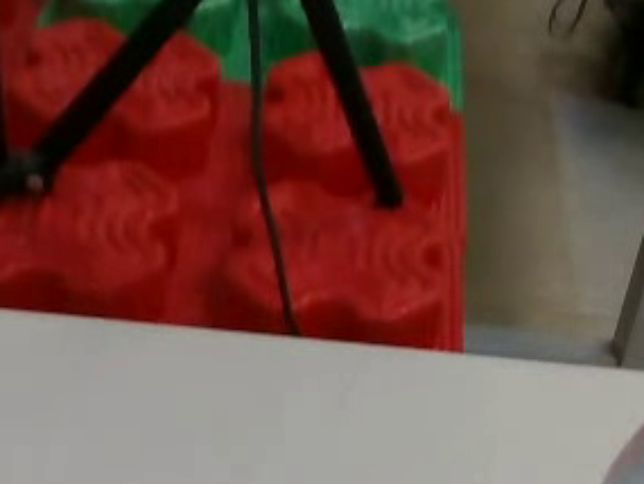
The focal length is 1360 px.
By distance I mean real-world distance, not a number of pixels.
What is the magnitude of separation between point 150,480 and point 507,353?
2.961ft

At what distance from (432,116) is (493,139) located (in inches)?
37.90

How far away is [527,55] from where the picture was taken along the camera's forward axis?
79.46 inches

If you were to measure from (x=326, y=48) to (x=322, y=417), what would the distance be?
232 mm

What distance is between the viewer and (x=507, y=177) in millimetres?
1753

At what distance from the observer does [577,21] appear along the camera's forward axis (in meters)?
2.119

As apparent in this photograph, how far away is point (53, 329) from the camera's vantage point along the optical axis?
60.0 centimetres

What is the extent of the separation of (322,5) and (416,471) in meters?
0.272

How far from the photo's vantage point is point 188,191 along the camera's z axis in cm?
84.7

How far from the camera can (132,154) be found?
33.17 inches

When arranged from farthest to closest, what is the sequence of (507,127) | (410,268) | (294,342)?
1. (507,127)
2. (410,268)
3. (294,342)

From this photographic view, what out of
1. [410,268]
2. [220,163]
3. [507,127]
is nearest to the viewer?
[410,268]

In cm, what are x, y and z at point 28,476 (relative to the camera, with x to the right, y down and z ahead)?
(-11.1, 8.9, 53.1)

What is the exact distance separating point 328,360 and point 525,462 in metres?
0.099

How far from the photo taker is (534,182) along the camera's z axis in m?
1.750

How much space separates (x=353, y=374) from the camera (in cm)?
59.1

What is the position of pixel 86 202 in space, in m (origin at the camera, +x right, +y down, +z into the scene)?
(-0.127, -0.021, 0.772)

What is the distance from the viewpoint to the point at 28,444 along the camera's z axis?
54.4cm

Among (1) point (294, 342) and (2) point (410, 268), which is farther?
(2) point (410, 268)

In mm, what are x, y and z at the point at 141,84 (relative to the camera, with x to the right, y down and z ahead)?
(-110, -96, 871)

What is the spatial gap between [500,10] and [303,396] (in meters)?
1.634

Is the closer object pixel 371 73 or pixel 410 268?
pixel 410 268

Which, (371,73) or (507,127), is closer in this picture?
(371,73)
